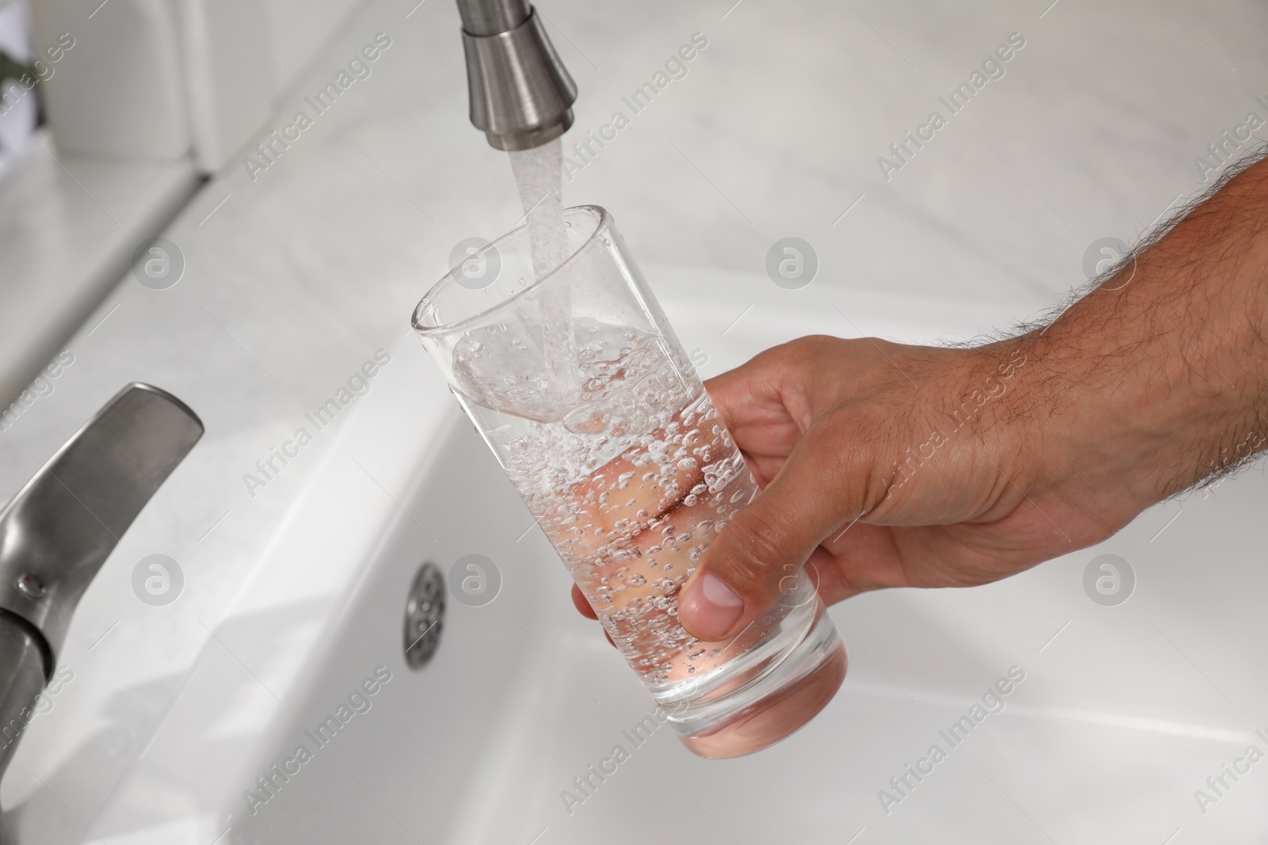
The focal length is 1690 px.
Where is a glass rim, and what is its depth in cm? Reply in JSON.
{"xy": [513, 295], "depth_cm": 40.6}
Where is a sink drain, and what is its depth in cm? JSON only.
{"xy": [424, 616], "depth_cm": 57.5}
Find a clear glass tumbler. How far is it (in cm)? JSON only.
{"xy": [627, 475], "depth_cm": 42.4}
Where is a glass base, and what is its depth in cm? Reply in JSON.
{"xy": [767, 698], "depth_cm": 46.5}
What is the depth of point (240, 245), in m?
0.735
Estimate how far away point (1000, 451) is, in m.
0.490
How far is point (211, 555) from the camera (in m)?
0.575
